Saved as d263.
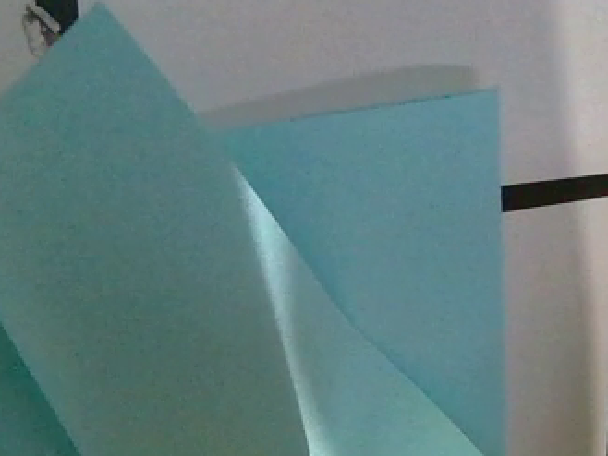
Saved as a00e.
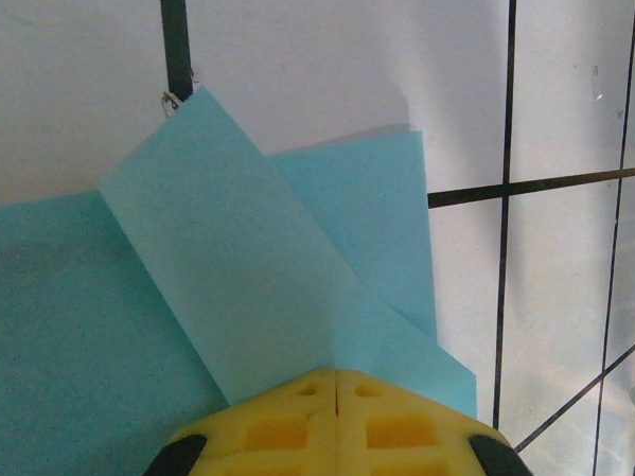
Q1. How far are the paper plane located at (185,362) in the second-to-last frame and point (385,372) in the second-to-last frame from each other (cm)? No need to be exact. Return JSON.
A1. {"value_cm": 3}

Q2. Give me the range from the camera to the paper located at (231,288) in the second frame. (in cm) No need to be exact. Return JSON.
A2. {"value_cm": 7}

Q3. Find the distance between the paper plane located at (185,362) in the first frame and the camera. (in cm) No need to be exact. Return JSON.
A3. {"value_cm": 8}

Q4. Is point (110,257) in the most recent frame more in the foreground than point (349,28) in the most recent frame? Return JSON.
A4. {"value": true}

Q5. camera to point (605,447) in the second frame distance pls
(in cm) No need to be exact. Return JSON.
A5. {"value_cm": 22}

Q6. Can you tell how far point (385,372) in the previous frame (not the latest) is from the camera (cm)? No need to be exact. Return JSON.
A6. {"value_cm": 9}

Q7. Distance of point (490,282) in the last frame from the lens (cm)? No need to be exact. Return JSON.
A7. {"value_cm": 13}

